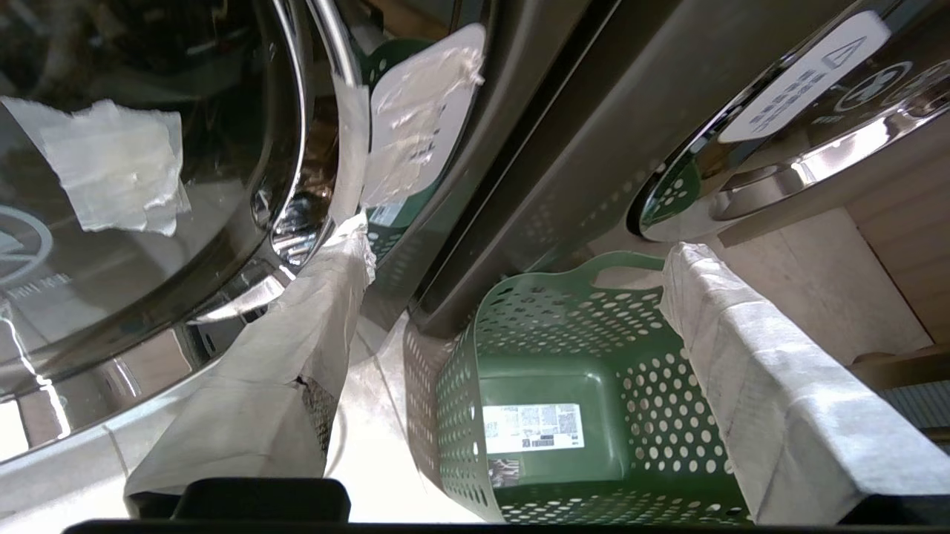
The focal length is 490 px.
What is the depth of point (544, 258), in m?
0.508
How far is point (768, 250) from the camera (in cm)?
115.1
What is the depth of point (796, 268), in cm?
115.6
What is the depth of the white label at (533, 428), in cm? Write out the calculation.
True size ≈ 7.4 cm
Opposite edges: (532, 404), (535, 451)
Apparent size = √((535 − 532)² + (451 − 404)²) = 47 px
Distance from the camera = focal length × true size / apparent size = 490 × 7.4 / 47 = 77.1 cm
